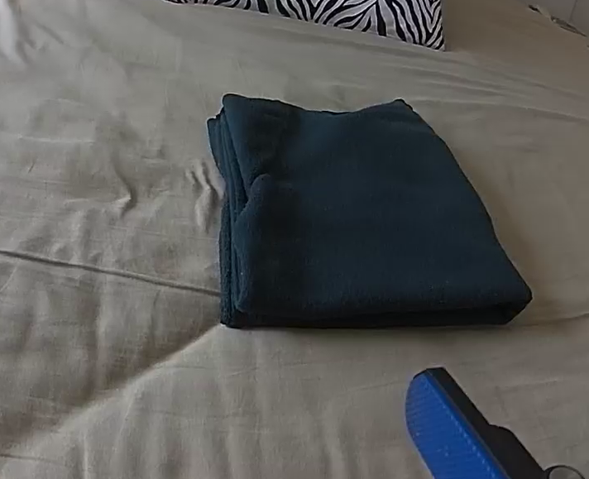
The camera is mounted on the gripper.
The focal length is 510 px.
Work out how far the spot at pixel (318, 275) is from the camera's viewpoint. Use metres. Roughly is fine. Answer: 0.35 m.
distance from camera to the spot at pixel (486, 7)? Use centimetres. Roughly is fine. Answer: 132 cm.
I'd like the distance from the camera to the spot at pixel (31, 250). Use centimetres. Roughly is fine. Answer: 33 cm.
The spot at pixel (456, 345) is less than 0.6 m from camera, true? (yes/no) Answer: Yes.
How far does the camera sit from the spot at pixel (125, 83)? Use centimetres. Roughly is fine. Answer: 55 cm.
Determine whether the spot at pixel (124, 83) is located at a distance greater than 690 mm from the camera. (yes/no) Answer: No.
